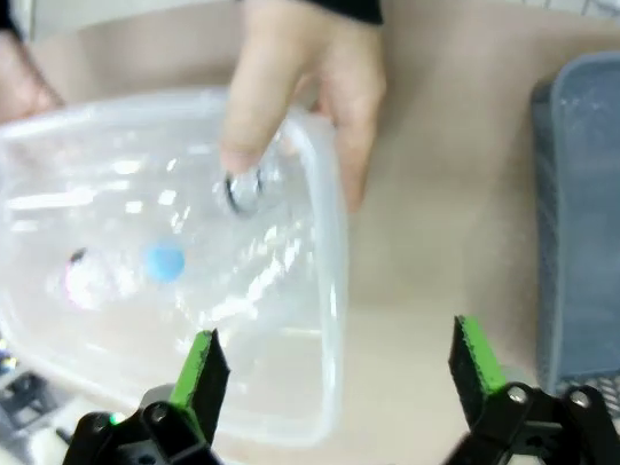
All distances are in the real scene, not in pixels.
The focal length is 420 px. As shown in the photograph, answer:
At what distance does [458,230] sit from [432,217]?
2.5cm

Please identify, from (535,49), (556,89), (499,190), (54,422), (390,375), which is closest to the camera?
(556,89)

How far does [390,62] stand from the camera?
305 millimetres

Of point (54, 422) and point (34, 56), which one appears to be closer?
point (34, 56)

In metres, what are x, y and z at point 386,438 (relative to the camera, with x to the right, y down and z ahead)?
(0.087, 0.237, 0.434)

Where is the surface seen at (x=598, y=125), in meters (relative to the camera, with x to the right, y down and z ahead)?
(0.225, -0.085, 0.263)

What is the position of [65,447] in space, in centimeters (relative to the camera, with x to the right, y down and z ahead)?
(-48.6, 42.1, 64.4)

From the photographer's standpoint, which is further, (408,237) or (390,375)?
(390,375)

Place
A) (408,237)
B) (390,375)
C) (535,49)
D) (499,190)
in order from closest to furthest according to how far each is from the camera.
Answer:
(535,49), (499,190), (408,237), (390,375)

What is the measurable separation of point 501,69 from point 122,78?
36.3cm

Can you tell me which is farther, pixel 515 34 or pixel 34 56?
pixel 34 56

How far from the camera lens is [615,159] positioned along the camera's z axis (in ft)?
0.872

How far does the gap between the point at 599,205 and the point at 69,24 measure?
1851 mm

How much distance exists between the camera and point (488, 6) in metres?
0.264

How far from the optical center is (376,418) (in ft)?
1.405

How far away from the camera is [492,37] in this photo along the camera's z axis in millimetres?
272

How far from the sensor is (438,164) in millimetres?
321

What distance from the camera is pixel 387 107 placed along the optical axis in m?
0.318

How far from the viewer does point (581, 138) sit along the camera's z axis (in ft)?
0.889

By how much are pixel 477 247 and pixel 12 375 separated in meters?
2.119

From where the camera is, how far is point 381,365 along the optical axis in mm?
402

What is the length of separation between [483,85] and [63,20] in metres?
1.779

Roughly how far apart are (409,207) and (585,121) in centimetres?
16.4
